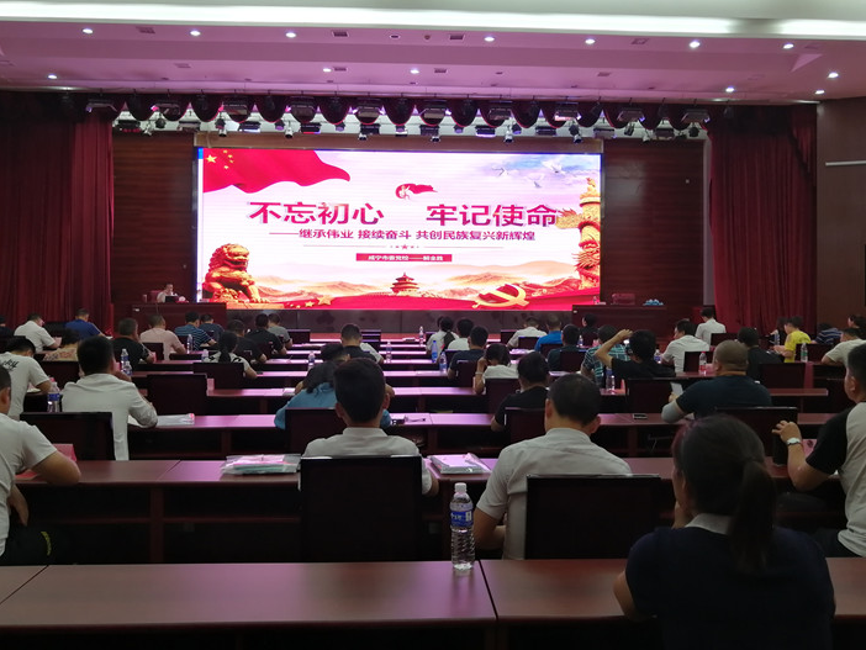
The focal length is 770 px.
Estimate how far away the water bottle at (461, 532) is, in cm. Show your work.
Endpoints: (460, 482), (462, 572)
True span ≈ 25.0 cm
Span in pixels = √((462 − 460)² + (572 − 482)²) = 90 px
Distance = focal length × true span ÷ span in pixels = 770 × 25.0 ÷ 90 = 213.9 cm
